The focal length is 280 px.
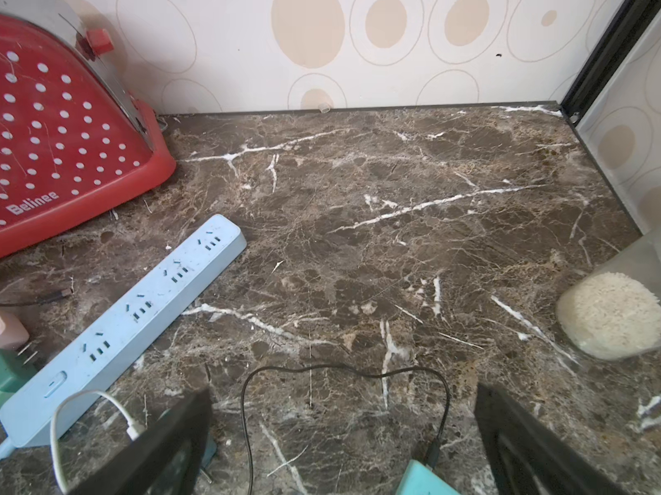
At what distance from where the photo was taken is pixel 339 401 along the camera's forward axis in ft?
0.789

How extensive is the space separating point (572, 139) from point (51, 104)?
617 millimetres

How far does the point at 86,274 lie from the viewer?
332mm

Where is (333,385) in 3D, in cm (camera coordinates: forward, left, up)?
(24.8, -0.3, -11.4)

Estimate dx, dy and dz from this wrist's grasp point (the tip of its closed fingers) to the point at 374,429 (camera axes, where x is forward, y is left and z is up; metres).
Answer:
(0.132, -0.031, -0.090)

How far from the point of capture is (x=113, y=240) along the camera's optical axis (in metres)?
0.353

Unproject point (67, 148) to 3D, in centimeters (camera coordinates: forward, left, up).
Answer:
(30.2, 27.4, 9.7)

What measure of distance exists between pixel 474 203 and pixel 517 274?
0.094 m

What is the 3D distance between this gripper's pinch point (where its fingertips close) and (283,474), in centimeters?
17.4

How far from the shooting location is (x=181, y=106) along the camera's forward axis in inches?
20.05

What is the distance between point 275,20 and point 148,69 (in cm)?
22.9

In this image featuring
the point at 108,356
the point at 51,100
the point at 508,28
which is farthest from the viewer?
the point at 508,28

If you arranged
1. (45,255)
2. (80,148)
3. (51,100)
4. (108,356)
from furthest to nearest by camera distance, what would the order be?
(45,255) > (80,148) > (51,100) > (108,356)

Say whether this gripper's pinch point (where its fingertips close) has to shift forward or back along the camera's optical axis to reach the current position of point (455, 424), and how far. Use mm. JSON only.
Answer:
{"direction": "forward", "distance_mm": 128}

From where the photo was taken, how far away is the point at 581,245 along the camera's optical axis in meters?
0.293

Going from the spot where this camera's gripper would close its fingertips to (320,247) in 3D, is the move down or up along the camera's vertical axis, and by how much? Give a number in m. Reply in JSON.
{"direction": "up", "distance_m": 0.050}

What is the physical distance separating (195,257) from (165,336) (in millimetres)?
78

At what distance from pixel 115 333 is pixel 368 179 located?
12.28 inches

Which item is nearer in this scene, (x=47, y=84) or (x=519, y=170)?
(x=47, y=84)

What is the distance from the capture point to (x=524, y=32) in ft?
1.251

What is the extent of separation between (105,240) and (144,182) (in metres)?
0.081

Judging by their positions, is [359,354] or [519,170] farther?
[519,170]

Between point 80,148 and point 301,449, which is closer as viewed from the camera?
point 301,449

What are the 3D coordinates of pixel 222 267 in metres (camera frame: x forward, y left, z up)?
(0.312, 0.117, -0.020)

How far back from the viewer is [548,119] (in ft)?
1.317

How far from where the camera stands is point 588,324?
0.225 m

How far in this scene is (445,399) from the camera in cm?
23.3
